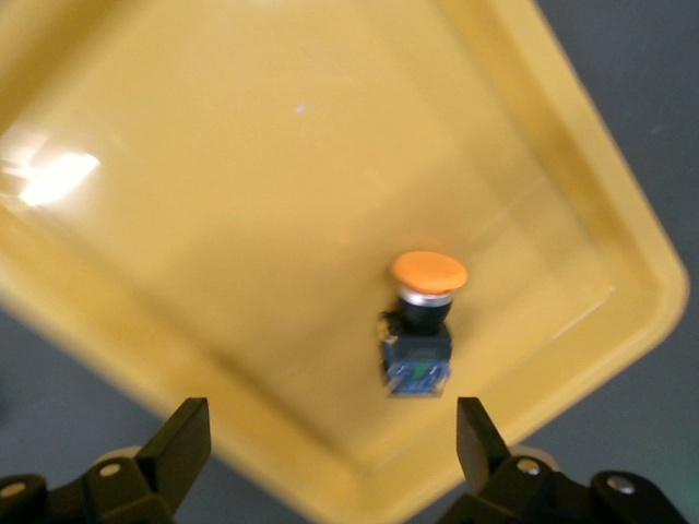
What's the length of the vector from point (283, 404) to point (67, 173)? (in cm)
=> 17.8
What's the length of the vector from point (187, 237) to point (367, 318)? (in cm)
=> 11.2
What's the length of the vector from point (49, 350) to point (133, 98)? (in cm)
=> 15.5
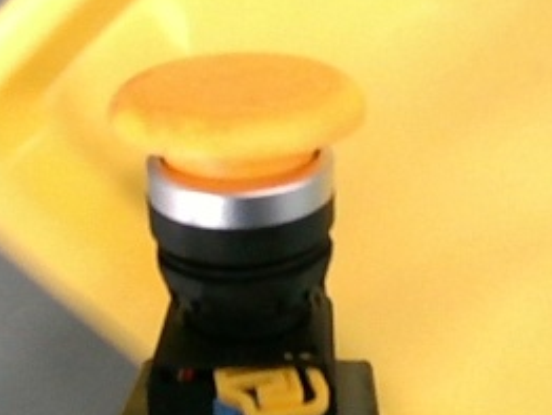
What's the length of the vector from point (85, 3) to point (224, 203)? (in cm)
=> 12.9
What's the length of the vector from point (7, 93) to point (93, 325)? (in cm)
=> 9.5
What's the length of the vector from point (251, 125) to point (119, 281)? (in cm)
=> 15.2
